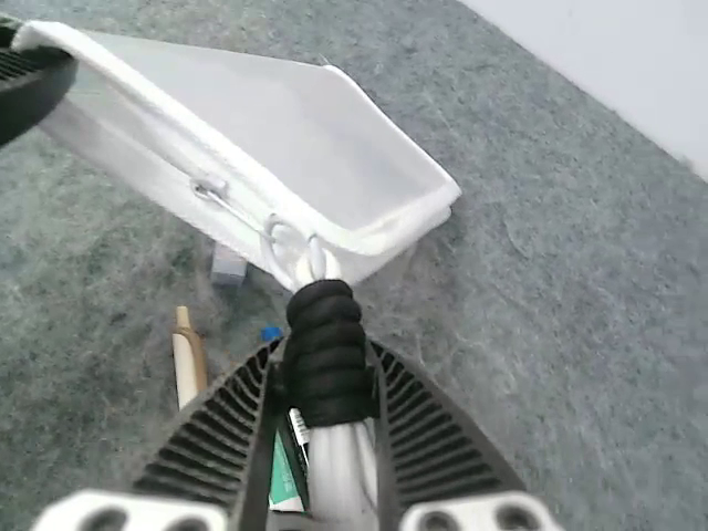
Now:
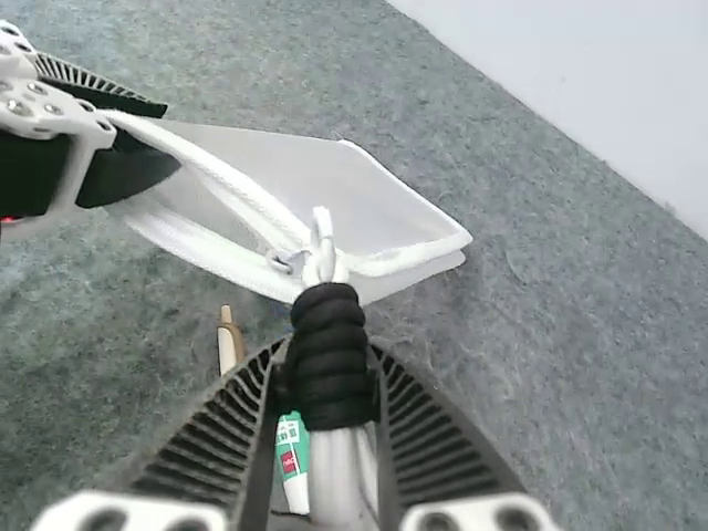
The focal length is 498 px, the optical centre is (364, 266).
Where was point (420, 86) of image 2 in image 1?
[406, 32]
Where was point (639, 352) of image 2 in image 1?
[655, 328]
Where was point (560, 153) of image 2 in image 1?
[565, 103]
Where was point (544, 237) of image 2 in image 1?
[548, 202]
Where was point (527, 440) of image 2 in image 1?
[532, 439]
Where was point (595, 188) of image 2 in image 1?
[604, 143]
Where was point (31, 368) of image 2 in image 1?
out of view
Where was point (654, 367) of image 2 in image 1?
[672, 346]
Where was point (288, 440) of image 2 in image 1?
hidden
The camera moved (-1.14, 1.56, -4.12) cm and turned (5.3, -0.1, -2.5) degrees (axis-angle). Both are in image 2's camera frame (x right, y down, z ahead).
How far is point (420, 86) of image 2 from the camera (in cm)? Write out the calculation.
Match in image 1: (406, 32)
Lens distortion: small
Without the rotation = (406, 32) rotated by (-5.3, 0.1, 2.5) degrees = (414, 88)
Parallax in x = 414 - 420 = -6 px, too small to triangulate
Depth by eye ≈ 46.4 cm
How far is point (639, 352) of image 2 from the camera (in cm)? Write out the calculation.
Match in image 1: (655, 328)
Lens distortion: small
Without the rotation = (655, 328) rotated by (-5.3, 0.1, 2.5) degrees = (657, 389)
Parallax in y = 389 - 352 = 37 px
Pixels from centre = 389 - 266 = 123 px
Depth = (focal length × move down - pixels from centre × move ahead) / parallax = (498 × 1.56 - 123 × (-4.12)) / 37 = (776.88 - (-506.76)) / 37 = 1283.64 / 37 = 34.7 cm
